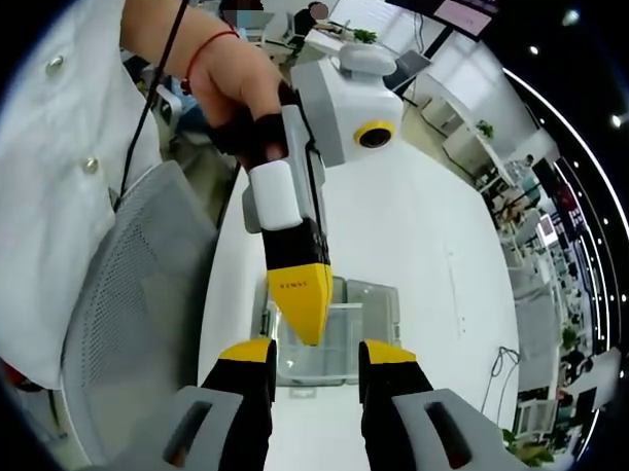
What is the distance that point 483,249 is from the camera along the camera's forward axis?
2.231 ft

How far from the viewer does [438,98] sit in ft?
11.047

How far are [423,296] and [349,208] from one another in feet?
0.848

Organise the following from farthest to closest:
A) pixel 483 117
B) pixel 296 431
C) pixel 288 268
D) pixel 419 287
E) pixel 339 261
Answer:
pixel 483 117 → pixel 419 287 → pixel 339 261 → pixel 296 431 → pixel 288 268

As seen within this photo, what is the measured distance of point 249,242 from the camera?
0.334m

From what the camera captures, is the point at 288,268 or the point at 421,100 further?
the point at 421,100

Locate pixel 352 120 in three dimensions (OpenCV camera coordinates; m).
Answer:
(0.022, -0.069, 0.117)

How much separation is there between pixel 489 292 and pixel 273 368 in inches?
32.46

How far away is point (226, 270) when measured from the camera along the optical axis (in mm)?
299

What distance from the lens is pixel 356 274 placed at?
0.386m

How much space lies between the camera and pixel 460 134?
2872 millimetres

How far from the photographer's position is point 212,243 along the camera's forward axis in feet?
1.040

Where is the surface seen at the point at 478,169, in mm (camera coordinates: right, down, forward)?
(3086, -1302, 3136)

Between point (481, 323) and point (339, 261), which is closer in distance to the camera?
point (339, 261)

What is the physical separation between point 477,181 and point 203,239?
4.590 metres

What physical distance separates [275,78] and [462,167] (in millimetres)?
4307

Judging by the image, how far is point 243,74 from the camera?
0.339 ft

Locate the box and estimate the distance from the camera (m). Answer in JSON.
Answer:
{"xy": [375, 312], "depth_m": 0.338}
